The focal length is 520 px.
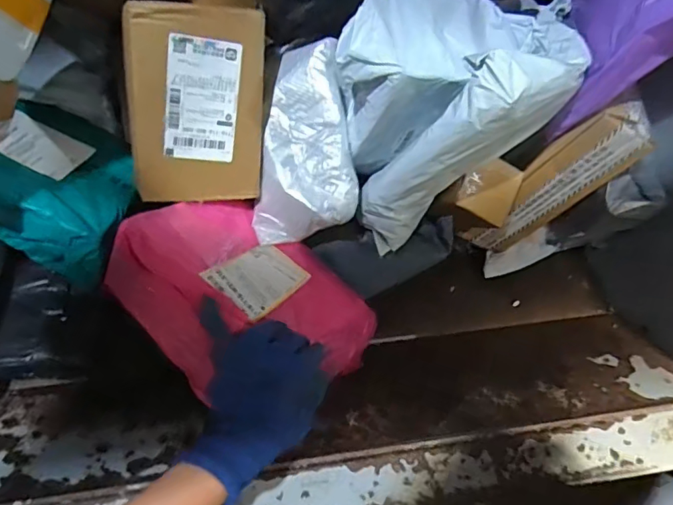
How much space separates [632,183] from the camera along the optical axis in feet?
2.12

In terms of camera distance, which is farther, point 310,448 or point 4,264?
point 4,264

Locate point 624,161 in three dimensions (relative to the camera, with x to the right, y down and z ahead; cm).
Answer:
(34.6, -10.9, 62.0)

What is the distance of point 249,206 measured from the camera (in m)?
0.66

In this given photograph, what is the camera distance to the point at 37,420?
1.994ft

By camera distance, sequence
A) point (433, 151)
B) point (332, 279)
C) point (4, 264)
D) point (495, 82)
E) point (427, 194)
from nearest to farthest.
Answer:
point (495, 82)
point (433, 151)
point (427, 194)
point (332, 279)
point (4, 264)

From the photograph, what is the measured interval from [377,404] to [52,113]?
0.55 metres

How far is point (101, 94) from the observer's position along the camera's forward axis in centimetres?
68.1

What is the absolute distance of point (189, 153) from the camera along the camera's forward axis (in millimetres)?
584

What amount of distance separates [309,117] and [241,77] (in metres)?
0.09

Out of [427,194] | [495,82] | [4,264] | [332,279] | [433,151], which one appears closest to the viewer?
[495,82]

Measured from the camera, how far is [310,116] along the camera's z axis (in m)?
0.61

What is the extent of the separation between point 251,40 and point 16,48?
0.26 m

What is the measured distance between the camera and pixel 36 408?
0.62 m

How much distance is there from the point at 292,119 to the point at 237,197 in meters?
0.11

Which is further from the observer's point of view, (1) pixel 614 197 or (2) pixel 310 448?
(1) pixel 614 197

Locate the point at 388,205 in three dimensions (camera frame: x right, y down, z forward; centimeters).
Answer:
(5.7, -5.2, 57.0)

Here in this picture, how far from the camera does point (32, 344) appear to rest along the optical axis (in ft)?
2.14

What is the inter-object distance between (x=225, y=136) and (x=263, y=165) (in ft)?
0.18

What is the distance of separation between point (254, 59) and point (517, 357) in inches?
19.47

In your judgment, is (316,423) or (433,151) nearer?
(433,151)

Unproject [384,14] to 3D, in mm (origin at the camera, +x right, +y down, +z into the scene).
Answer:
(47, -231, 501)

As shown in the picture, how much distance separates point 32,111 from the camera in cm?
65.7
